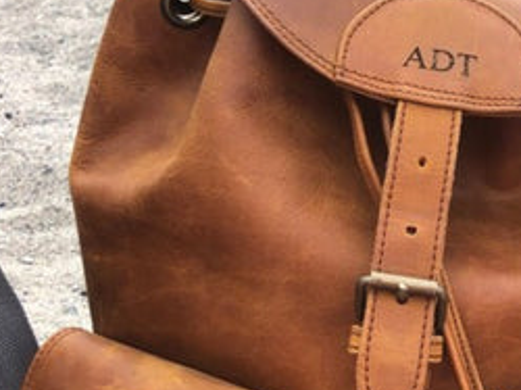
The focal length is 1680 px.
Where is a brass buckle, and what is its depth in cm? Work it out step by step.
Pixel: (403, 293)
Endpoints: (357, 284), (447, 303)
Size in the image = √((447 − 357)² + (303 − 284)²) = 92 px
True size ≈ 3.8 cm
Depth = focal length × true size ÷ size in the image = 1680 × 3.8 ÷ 92 = 69.4 cm
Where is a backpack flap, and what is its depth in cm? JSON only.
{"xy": [465, 3], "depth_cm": 74.3}
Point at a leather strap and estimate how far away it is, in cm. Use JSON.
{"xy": [407, 263], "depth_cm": 70.8}
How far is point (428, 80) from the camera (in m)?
0.72
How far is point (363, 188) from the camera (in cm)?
74.6
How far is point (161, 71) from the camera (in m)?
0.79
